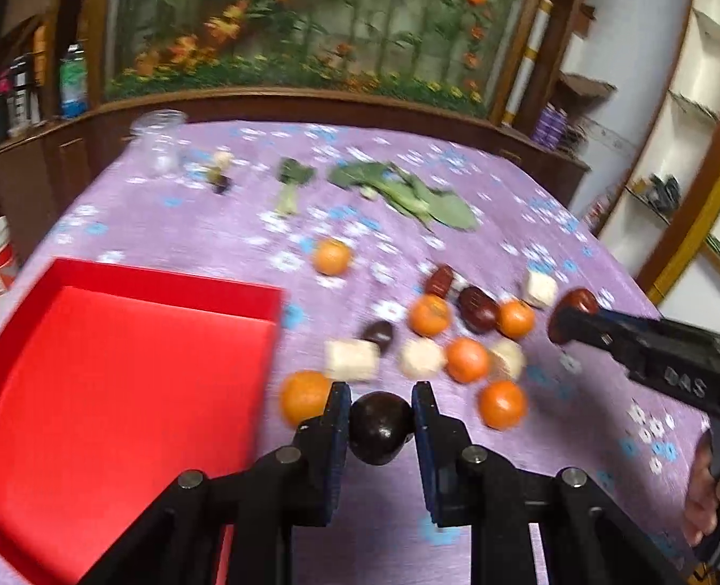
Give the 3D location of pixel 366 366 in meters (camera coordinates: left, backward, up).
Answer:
(-0.004, -0.201, -0.046)

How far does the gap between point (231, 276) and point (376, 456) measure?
0.213 meters

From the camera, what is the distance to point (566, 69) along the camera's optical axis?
1.252 meters

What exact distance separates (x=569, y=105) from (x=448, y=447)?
189.1cm

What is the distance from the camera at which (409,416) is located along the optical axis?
0.377ft

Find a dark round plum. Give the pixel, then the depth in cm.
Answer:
[379, 428], 10.7 cm

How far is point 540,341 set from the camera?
10.85 inches

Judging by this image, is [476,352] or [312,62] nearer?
[476,352]

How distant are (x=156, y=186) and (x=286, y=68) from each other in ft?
3.382

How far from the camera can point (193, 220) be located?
322mm

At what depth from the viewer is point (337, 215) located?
14.51 inches

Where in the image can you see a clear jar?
(162,141)

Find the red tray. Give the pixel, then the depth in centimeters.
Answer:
(116, 406), 16.1 centimeters

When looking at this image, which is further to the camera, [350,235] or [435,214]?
[435,214]

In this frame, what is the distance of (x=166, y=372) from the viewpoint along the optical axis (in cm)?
19.0

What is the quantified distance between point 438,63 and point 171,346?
1.520 m

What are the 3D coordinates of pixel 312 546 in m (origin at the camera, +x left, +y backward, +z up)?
(0.027, -0.132, -0.131)

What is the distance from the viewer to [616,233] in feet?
3.799

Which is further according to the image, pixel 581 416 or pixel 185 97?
pixel 185 97

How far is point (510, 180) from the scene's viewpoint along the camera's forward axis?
62.3 cm
